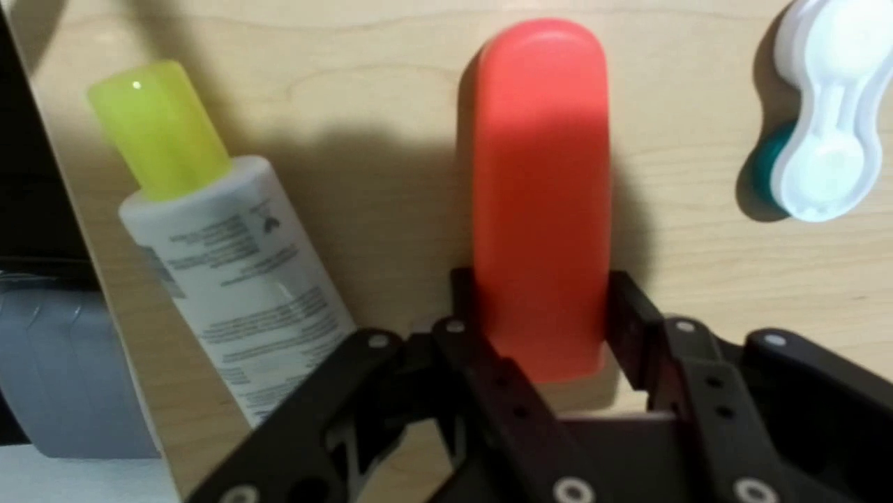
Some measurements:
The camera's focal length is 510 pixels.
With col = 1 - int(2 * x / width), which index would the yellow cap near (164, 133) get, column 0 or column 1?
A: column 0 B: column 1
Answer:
B
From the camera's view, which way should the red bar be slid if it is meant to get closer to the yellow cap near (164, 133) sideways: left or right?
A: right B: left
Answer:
B
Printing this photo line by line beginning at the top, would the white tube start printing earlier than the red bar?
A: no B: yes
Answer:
A
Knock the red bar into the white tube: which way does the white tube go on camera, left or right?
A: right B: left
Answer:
B
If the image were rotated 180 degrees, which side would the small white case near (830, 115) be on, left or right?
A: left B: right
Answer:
A
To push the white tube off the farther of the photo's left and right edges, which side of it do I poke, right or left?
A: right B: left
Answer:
B
